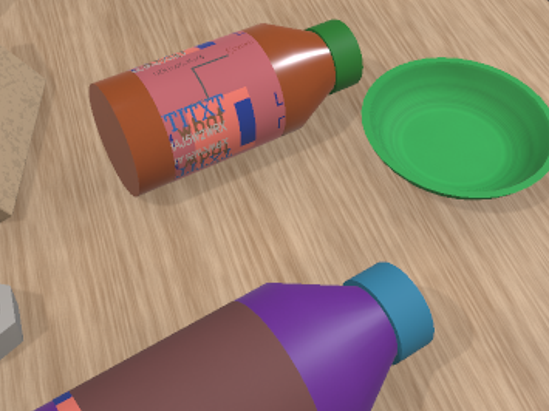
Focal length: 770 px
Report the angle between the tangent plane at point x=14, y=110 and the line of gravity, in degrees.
39

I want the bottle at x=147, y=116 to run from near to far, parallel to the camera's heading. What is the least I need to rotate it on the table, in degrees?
56

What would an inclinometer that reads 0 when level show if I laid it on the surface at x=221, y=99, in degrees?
43

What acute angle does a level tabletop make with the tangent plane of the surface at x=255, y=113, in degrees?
68

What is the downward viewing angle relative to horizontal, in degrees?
52

